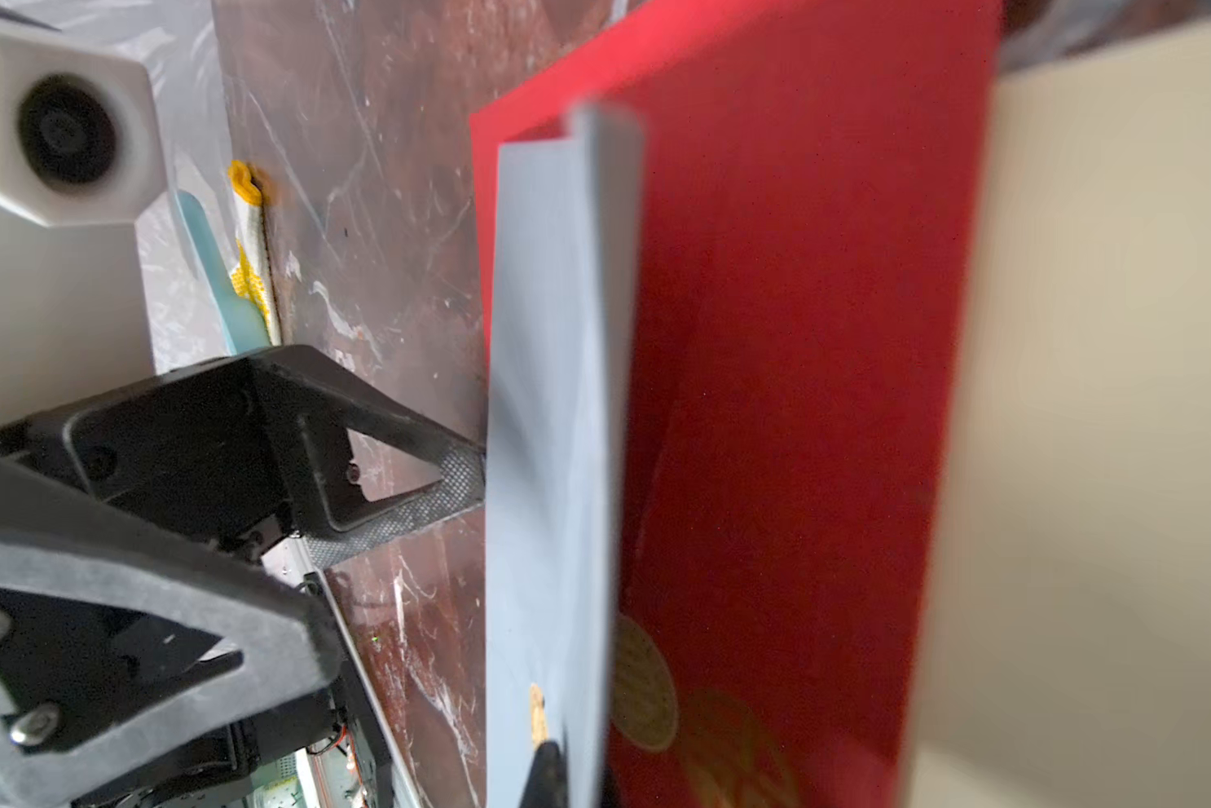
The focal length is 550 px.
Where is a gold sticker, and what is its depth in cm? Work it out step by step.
Position in the image: (640, 685)
Endpoints: (644, 630), (644, 749)
Apparent span = 749 - 630 = 119 px
Physical span ≈ 2.5 cm
Distance from the camera = focal length · physical span / apparent span = 550 · 2.5 / 119 = 11.6 cm
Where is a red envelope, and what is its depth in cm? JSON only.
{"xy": [803, 73], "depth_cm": 6.4}
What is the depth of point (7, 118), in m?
0.102
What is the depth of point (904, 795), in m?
0.069
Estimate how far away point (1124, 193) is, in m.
0.045
